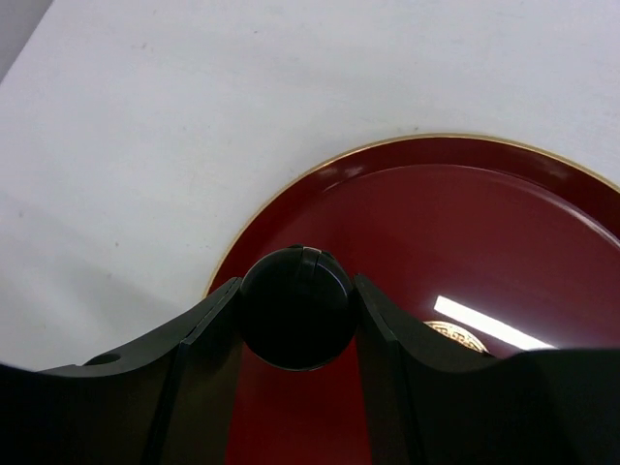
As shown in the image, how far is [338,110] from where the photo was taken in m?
0.284

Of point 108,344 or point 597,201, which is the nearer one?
point 597,201

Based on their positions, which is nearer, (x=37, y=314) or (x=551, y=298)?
(x=551, y=298)

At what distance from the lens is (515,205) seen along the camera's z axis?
0.800 feet

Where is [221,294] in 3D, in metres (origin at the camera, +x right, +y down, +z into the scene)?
(-0.029, 0.019, 0.123)

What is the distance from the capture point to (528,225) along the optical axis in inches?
9.44

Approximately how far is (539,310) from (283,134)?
208mm

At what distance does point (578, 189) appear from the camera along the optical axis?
0.745ft

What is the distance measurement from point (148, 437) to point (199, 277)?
21.5cm

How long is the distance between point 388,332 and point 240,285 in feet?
0.209

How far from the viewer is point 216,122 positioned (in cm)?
30.0

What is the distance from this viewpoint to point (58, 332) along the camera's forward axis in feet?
0.921

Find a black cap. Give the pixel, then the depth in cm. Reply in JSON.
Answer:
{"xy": [296, 306], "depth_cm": 12.3}

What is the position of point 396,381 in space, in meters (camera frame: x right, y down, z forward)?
(0.016, 0.028, 0.072)

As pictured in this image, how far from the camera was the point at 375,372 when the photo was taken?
0.097m

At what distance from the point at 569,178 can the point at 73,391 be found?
0.263 m

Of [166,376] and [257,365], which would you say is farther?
[257,365]

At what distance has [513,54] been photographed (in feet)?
0.890
